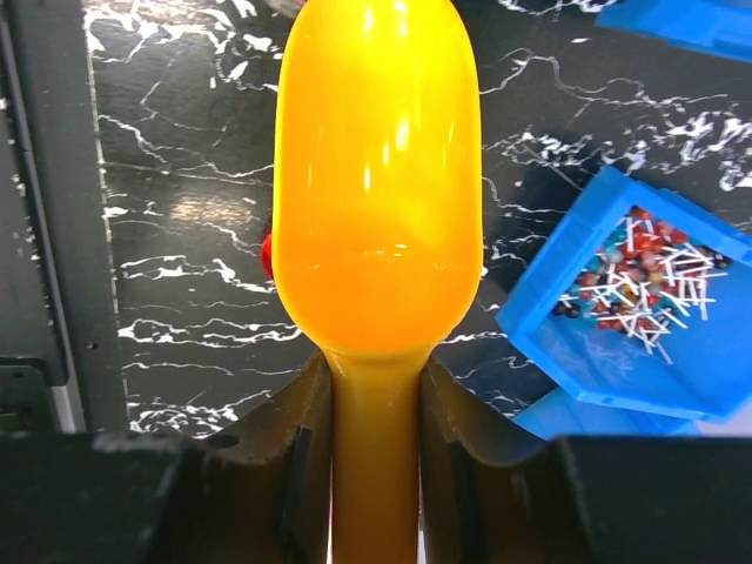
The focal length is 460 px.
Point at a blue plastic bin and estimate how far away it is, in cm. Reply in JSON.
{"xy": [604, 367], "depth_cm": 39.9}
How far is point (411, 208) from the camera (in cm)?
11.1
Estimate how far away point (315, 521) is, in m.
0.095
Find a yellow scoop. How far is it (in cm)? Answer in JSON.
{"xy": [377, 235], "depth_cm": 11.1}
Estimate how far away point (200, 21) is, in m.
0.249
